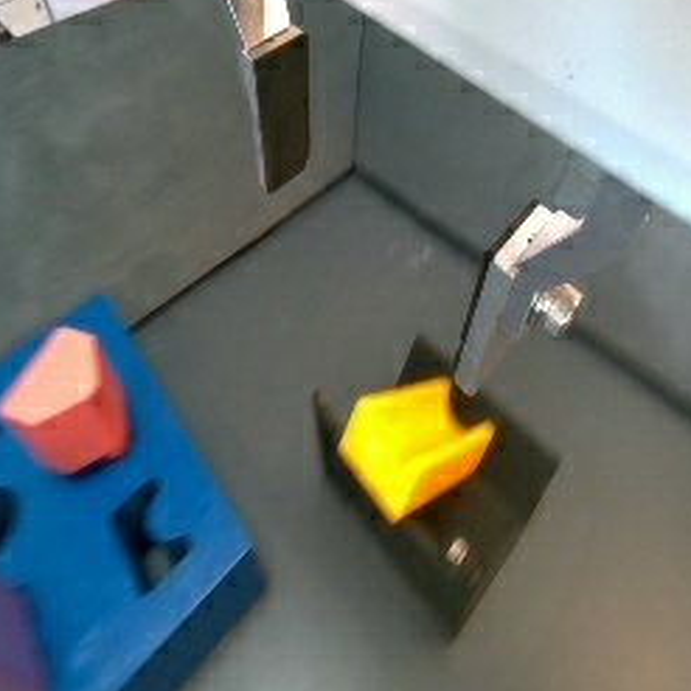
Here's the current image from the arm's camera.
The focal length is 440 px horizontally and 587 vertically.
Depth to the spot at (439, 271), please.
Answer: Roughly 43.3 cm.
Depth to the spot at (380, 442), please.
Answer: Roughly 24.5 cm.
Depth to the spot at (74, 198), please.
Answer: Roughly 38.5 cm.
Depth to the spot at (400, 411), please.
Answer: Roughly 27.3 cm.
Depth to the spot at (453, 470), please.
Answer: Roughly 27.3 cm.
